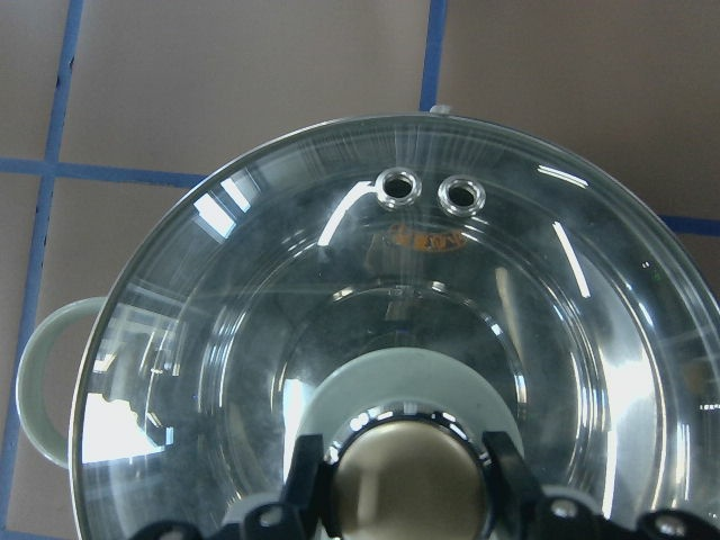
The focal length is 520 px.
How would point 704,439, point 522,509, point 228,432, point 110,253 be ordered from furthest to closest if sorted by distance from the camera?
point 110,253, point 228,432, point 704,439, point 522,509

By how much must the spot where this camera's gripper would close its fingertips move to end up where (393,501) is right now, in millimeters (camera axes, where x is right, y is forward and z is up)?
(-4, -29, 1)

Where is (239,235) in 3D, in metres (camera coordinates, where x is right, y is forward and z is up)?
(-0.050, 0.203, 0.012)

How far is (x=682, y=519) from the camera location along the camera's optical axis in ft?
0.339

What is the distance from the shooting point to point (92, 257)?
0.340 m

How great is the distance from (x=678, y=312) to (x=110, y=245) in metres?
0.320

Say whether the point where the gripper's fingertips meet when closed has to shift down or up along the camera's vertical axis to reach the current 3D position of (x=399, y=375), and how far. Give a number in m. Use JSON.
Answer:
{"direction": "up", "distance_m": 0.027}

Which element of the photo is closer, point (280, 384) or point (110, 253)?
point (280, 384)

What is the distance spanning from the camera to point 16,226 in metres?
0.345

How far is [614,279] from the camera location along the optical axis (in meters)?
0.190

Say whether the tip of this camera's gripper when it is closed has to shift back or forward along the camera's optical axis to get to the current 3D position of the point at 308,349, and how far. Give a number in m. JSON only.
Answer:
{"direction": "forward", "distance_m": 0.048}

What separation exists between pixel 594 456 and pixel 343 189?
0.139 metres

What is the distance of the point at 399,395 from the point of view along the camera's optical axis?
6.07 inches

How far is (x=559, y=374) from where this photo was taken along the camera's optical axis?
0.200 m

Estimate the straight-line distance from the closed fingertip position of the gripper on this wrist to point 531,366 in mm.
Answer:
71

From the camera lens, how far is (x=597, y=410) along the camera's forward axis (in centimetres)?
19.6

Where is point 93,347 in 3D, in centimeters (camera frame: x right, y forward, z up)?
(-10.1, 19.1, -3.0)

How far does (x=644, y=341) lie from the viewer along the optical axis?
0.616 ft

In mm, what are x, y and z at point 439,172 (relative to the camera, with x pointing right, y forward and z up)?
(28, 200, 36)

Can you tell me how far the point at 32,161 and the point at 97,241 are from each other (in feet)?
0.240

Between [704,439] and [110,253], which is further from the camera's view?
[110,253]

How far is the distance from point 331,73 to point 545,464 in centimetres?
26.3

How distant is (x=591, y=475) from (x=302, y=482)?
12.4cm

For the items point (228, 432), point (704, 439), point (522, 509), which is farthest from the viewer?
point (228, 432)

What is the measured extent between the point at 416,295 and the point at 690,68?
0.851ft

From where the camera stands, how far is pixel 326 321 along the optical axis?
208mm

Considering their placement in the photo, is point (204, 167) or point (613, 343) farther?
point (204, 167)
